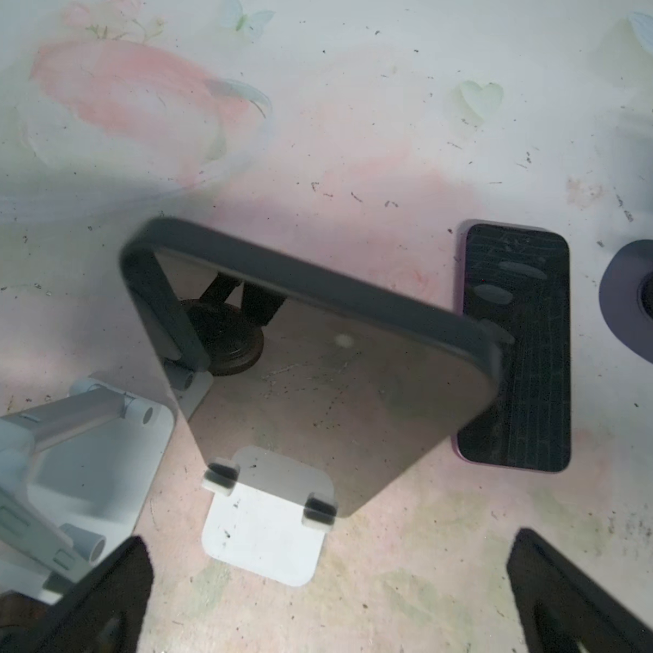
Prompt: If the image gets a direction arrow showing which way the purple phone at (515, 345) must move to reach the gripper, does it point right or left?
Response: Left

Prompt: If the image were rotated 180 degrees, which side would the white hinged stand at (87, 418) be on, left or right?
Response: Right

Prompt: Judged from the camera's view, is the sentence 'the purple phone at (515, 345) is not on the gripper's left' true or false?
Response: True

